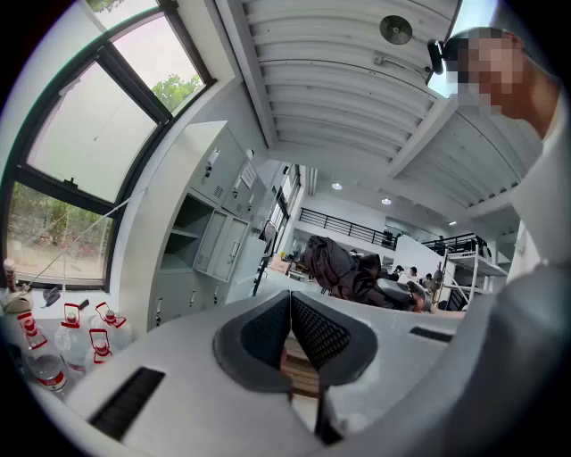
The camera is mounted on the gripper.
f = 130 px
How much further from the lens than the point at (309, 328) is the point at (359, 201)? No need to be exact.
553 centimeters
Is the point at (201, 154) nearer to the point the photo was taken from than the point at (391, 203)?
Yes
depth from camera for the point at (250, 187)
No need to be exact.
114 centimeters
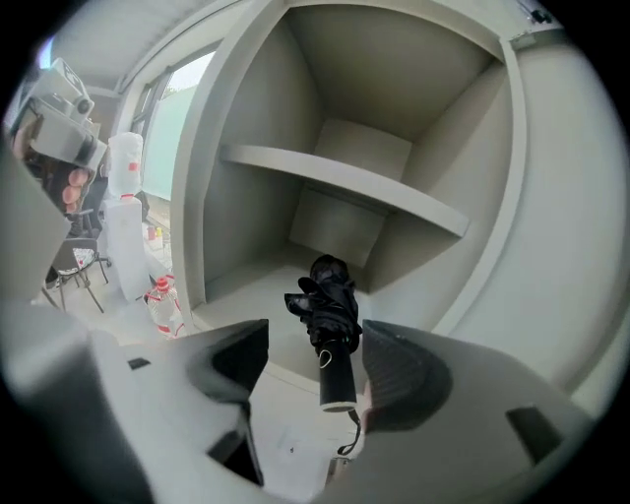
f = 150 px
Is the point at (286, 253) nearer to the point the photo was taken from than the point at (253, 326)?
No
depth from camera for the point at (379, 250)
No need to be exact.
39 centimeters
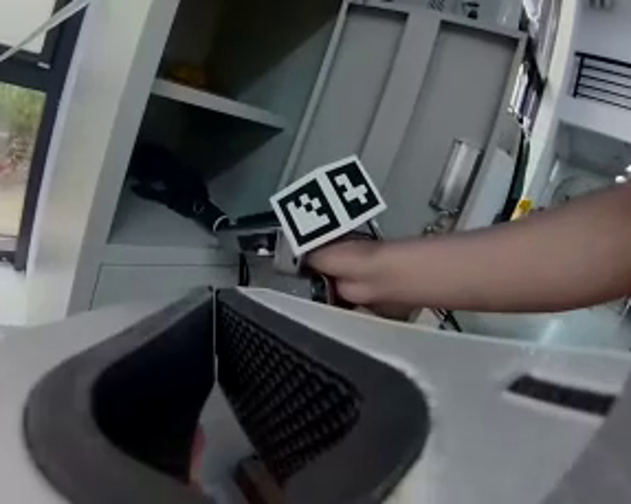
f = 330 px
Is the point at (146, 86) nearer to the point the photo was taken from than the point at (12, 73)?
Yes
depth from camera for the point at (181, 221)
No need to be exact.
51 centimeters
